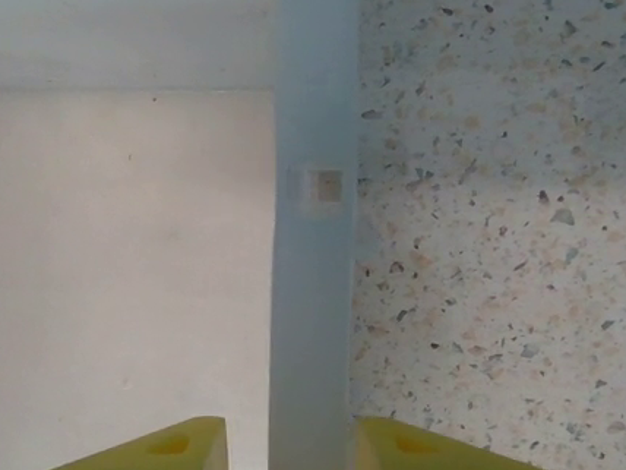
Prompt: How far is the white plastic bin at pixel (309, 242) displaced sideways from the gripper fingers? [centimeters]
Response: 0.2 centimetres right

